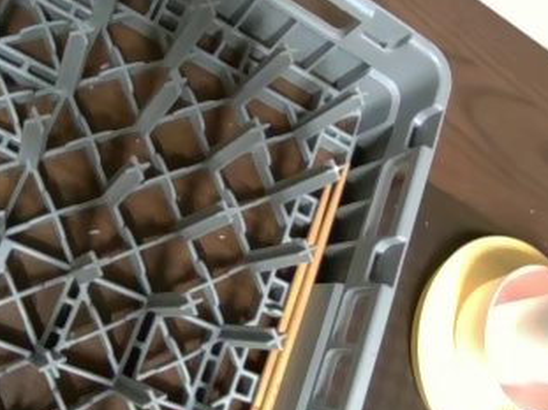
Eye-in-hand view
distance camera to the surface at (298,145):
433 mm.
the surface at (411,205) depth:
357 mm.
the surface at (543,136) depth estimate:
573 mm.
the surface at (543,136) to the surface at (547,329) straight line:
232 mm.
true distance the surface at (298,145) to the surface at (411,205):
110 mm.
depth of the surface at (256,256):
394 mm.
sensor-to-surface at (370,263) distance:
361 mm.
